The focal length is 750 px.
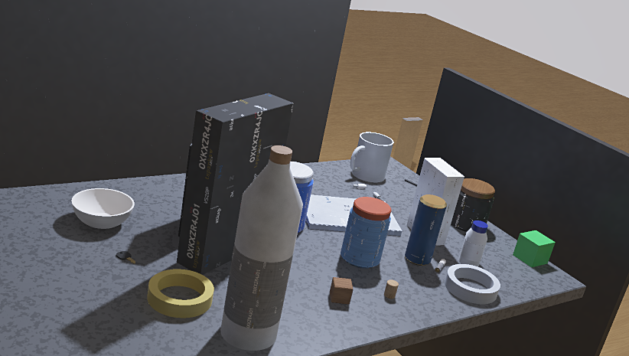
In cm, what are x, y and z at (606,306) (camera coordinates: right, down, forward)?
(63.5, 28.0, 162.1)

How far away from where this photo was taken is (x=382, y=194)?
1.742 meters

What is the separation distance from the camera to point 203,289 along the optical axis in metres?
1.218

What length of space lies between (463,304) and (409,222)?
28.9 cm

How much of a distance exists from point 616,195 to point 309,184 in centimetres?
66.3

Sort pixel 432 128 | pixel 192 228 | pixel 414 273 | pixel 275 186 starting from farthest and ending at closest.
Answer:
pixel 432 128 → pixel 414 273 → pixel 192 228 → pixel 275 186

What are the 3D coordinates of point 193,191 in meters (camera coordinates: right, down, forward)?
(-0.202, 0.023, 1.242)

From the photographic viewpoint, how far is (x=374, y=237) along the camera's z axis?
1.379 metres

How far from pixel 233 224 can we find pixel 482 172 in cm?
81.6

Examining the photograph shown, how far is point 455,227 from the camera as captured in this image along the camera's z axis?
1651 mm

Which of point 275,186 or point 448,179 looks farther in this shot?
point 448,179

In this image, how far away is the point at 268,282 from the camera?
1076 millimetres

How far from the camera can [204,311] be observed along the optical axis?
3.890ft

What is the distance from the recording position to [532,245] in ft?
5.039

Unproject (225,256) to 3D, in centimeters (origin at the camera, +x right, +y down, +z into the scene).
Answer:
(-15.8, 13.9, 132.4)

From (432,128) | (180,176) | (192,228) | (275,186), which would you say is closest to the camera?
(275,186)

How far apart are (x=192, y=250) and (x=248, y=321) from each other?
227 mm

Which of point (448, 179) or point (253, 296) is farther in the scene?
point (448, 179)

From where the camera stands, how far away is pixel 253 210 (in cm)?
103.5

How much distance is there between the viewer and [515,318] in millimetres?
1835

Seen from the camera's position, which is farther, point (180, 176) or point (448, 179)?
point (180, 176)

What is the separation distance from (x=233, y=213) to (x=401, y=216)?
489mm

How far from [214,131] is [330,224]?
1.398ft
